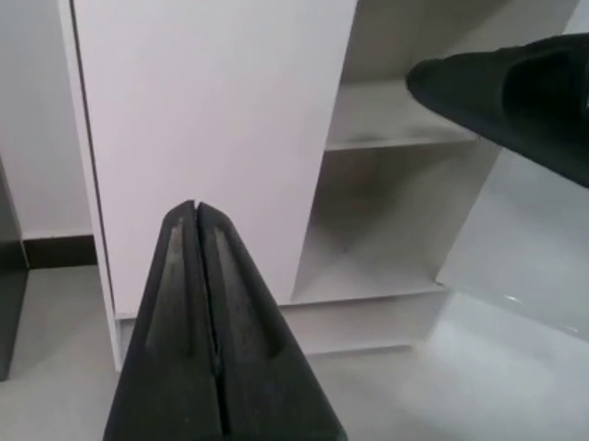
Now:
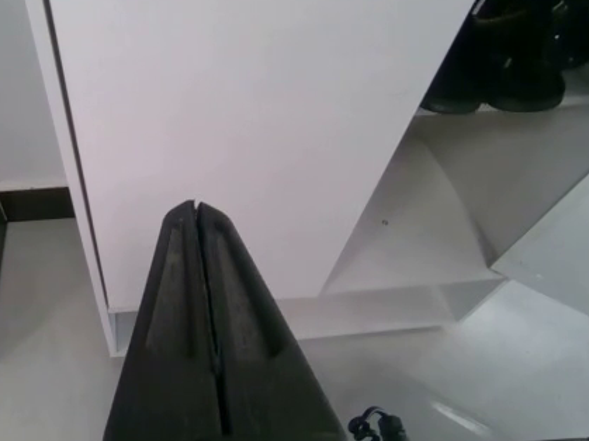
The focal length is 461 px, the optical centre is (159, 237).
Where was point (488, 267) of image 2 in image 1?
[433, 280]
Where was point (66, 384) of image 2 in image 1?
[77, 396]
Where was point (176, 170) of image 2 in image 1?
[165, 180]
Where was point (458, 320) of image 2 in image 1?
[425, 339]
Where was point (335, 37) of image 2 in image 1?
[263, 80]
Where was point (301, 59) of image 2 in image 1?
[243, 95]
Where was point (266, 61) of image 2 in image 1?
[220, 96]
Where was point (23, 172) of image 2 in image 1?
[45, 223]
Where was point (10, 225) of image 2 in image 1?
[31, 272]
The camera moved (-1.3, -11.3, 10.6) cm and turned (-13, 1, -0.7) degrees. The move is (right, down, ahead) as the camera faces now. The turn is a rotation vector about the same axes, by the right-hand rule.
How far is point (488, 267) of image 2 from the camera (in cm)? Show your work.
In image 1: (433, 280)
Lens distortion: small
Corrected for the turn = (433, 280) rotated by (13, -1, 0.7) degrees = (423, 178)
Disparity in y = 178 - 267 = -89 px
Pixels from centre = 178 - 237 = -59 px
Depth = (focal length · move down - pixels from centre · move ahead) / disparity = (461 · (-11.3) - (-59) · 10.6) / (-89) = (-5209.3 - (-625.4)) / (-89) = -4583.9 / (-89) = 51.5 cm
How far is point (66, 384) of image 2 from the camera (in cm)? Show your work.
In image 1: (77, 396)
Lens distortion: small
Corrected for the turn = (77, 396) rotated by (13, -1, 0.7) degrees = (72, 285)
Disparity in y = 285 - 384 = -99 px
Pixels from centre = 285 - 237 = 48 px
Depth = (focal length · move down - pixels from centre · move ahead) / disparity = (461 · (-11.3) - 48 · 10.6) / (-99) = (-5209.3 - 508.8) / (-99) = -5718.1 / (-99) = 57.8 cm
